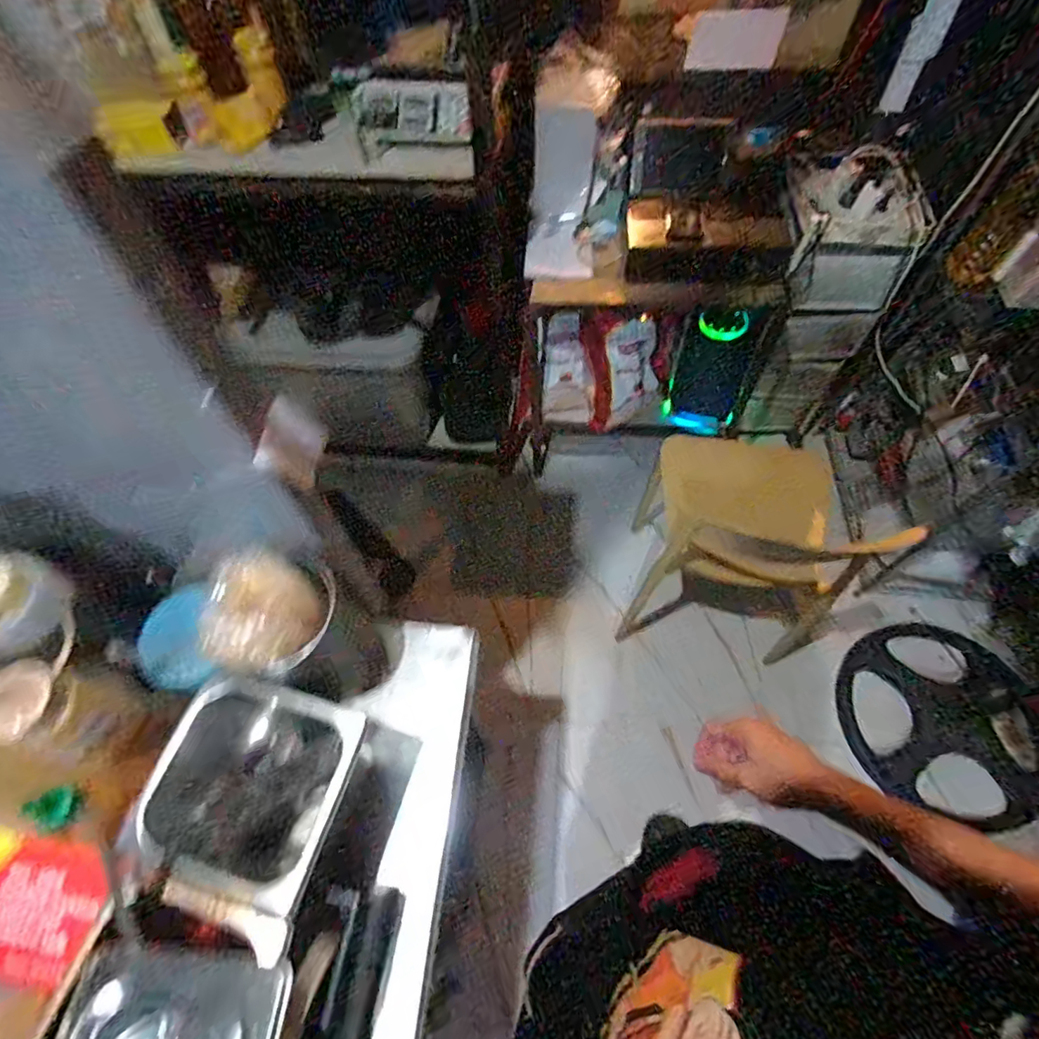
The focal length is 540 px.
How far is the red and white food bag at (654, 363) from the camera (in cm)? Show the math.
Endpoints: (605, 309), (605, 432)
Actual size ≈ 34.2 cm
Size in pixels = 432 - 309 = 123 px
Depth = focal length × actual size / size in pixels = 540 × 34.2 / 123 = 150.1 cm
